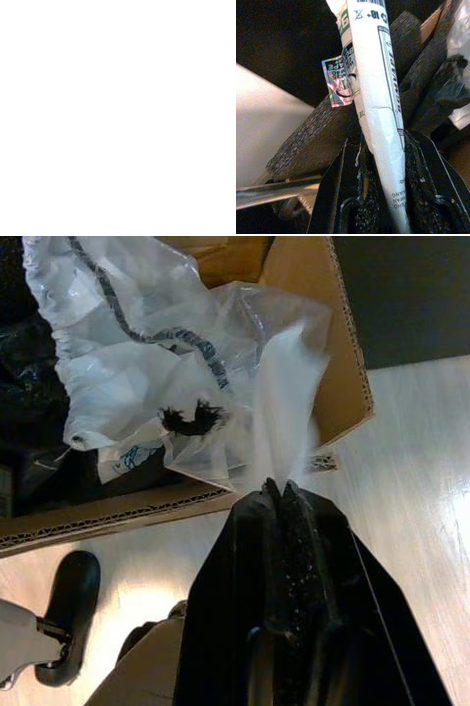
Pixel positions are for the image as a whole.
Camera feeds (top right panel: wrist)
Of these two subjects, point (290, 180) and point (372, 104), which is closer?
point (372, 104)

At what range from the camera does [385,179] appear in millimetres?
67

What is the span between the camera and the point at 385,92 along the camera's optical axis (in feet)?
0.213

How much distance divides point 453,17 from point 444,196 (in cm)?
27.3

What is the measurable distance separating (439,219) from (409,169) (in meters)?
0.017

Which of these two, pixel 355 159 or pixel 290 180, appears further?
pixel 290 180

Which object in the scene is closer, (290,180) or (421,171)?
(421,171)

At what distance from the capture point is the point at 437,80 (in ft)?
0.904

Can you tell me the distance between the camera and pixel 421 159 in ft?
0.223

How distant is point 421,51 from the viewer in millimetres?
250

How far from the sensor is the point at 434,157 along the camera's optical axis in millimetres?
69

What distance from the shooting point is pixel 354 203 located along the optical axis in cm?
6.0

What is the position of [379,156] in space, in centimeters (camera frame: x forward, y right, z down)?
(6.7, 0.9, 1.3)

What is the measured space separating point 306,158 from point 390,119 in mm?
179

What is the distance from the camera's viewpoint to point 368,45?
0.064 meters

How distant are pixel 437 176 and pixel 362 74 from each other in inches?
1.62

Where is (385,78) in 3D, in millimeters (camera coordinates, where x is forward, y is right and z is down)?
(65, 11, -13)

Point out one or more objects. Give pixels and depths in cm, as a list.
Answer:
- long white tube (374, 82): 6.4 cm
